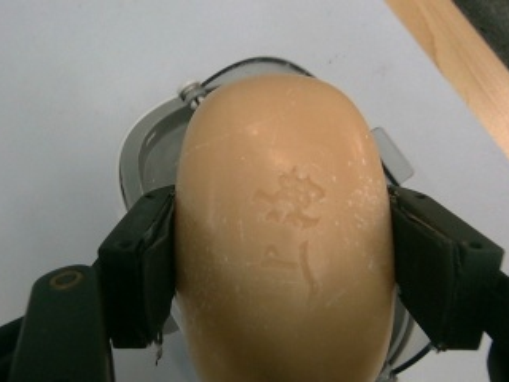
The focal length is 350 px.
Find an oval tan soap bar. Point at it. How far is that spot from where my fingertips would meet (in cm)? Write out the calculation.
Where the fingertips would meet: pixel (279, 210), depth ~ 11.2 cm
Oval tan soap bar: pixel (283, 247), depth ~ 6.8 cm
Forward = object depth - fingertip depth = 6.8 - 11.2 = -4.4 cm
Right of the fingertips ~ -0.3 cm
Down from the fingertips ~ 0.5 cm
Distance = sqrt(forward**2 + right**2 + down**2) = sqrt((-4.4)**2 + (-0.3)**2 + 0.5**2) = 4.4 cm
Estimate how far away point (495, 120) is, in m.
0.22
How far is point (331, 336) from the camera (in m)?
0.07
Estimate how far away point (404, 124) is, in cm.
19.0
